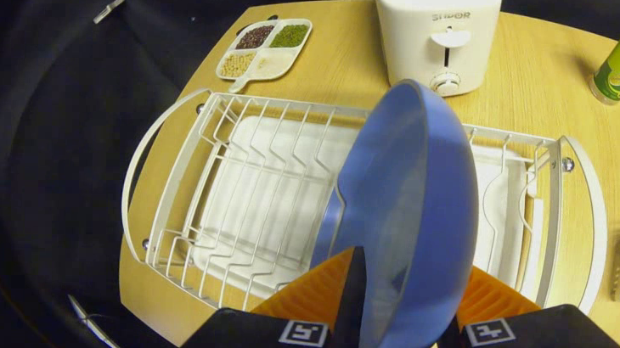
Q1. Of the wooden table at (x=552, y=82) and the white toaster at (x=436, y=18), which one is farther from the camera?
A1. wooden table

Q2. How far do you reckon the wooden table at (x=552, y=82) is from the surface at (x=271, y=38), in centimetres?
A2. 48.0

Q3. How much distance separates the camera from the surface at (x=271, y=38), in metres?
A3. 0.451

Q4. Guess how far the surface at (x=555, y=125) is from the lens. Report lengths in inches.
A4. 9.6

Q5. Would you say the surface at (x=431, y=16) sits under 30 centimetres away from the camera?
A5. Yes

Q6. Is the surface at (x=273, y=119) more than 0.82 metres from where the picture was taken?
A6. No

